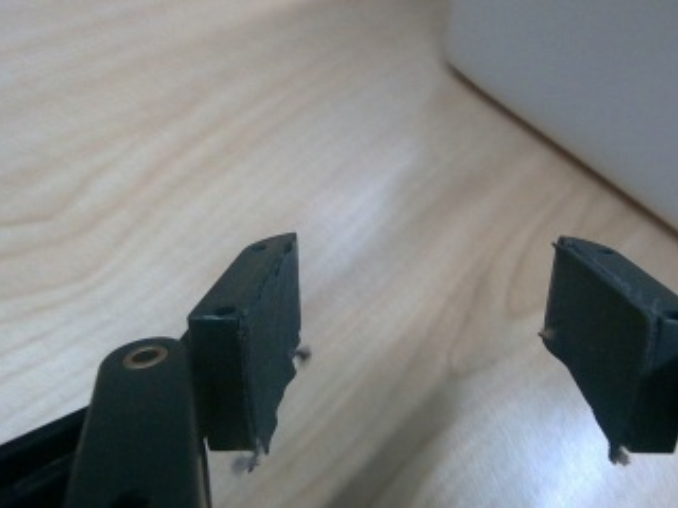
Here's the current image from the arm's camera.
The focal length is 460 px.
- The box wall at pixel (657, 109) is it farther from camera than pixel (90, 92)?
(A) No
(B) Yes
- A
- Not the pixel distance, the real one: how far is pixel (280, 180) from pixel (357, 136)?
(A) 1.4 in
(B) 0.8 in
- A
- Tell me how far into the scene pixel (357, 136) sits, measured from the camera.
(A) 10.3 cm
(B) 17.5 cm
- B
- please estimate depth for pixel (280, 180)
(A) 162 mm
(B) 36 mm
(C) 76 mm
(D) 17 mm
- A
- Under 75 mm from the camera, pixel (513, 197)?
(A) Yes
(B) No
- B
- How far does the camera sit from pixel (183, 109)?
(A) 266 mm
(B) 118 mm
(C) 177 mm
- C
